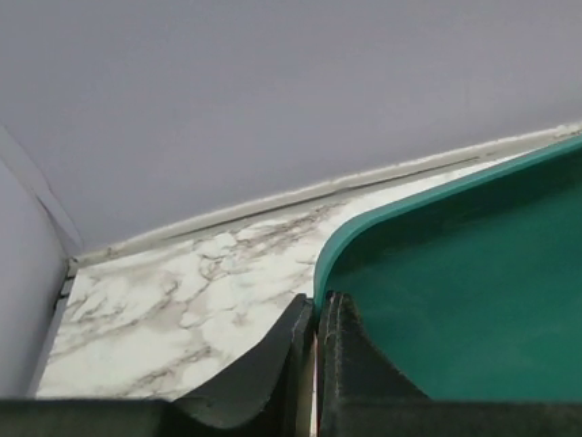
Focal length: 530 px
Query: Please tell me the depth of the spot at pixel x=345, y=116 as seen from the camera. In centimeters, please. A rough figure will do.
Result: Around 57 cm.
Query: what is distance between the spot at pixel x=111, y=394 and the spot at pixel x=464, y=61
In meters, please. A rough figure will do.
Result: Around 0.46 m.
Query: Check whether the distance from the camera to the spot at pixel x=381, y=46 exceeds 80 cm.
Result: No.
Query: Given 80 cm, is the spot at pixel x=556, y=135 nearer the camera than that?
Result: Yes.
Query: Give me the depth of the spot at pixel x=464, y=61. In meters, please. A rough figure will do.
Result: Around 0.54 m.
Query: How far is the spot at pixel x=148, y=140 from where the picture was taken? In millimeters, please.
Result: Around 582 mm.
